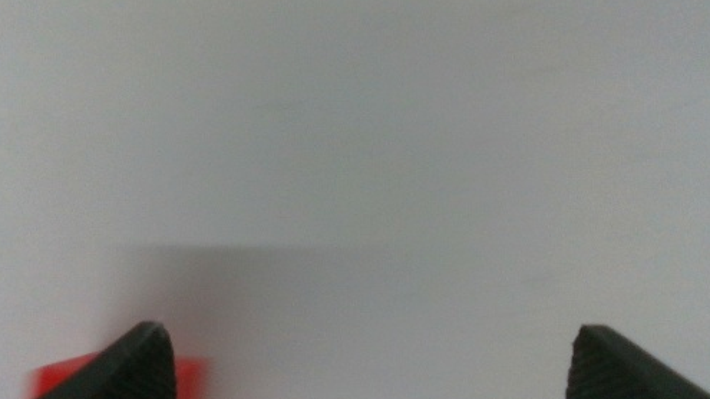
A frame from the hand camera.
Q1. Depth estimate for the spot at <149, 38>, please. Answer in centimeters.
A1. 30.3 centimeters

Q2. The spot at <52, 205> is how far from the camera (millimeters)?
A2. 292 millimeters

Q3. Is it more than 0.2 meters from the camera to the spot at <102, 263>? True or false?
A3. True

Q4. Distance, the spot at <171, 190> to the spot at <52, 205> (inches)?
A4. 2.2 inches

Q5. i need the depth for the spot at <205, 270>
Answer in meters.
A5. 0.286 meters

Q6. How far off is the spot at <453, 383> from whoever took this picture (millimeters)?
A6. 277 millimeters

